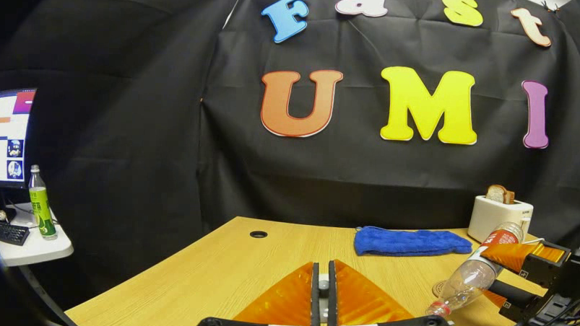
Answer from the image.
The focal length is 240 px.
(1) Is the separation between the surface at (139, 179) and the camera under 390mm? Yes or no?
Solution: No
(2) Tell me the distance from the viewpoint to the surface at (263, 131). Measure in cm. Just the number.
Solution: 83.7
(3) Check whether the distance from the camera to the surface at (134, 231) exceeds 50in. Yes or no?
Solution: No
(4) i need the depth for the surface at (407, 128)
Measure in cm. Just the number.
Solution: 68.7
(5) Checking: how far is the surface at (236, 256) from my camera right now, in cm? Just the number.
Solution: 50.7
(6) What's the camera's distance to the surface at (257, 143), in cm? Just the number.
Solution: 83.7
